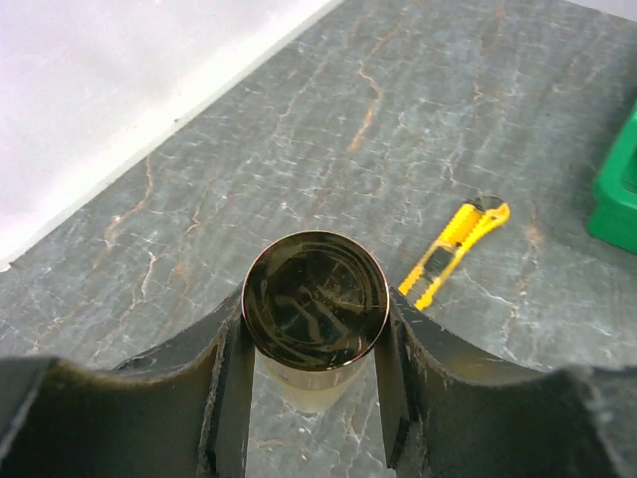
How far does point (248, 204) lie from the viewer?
0.35 m

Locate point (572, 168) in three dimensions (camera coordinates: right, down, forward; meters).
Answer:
(0.202, -0.058, 0.315)

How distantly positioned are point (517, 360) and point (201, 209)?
0.28 metres

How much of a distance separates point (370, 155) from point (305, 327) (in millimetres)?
270

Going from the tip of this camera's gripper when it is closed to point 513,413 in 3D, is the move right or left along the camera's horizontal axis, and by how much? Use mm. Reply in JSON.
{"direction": "right", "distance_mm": 26}

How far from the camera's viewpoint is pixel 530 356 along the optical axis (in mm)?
254

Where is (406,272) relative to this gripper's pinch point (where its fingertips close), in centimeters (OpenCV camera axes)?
(6.4, 0.5, 14.6)

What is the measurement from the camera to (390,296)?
0.12m

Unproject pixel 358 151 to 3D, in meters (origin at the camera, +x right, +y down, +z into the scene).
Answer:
(0.031, -0.080, 0.357)

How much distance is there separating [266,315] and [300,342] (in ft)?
0.04

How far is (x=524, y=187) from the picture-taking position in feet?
1.03

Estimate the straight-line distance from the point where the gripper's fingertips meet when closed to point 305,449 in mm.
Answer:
153

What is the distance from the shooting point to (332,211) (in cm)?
33.1

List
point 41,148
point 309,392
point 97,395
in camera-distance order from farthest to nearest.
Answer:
point 41,148 > point 309,392 > point 97,395

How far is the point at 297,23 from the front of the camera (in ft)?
1.53

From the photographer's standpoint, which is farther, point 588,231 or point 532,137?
point 532,137

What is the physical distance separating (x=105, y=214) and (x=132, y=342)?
0.449 feet

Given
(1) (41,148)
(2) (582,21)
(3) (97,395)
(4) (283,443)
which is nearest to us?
(3) (97,395)

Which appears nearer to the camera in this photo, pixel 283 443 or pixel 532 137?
pixel 283 443

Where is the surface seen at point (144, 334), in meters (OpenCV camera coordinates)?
(-0.142, 0.074, 0.305)

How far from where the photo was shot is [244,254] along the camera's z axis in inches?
12.78

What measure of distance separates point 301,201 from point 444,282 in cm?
13.8

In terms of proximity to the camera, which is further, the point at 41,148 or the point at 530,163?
the point at 41,148

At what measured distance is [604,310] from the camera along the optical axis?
0.855ft

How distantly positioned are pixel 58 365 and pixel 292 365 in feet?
0.23

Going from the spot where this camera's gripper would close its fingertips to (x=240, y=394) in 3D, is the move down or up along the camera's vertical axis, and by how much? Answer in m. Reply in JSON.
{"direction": "down", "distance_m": 0.022}

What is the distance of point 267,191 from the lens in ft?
1.16
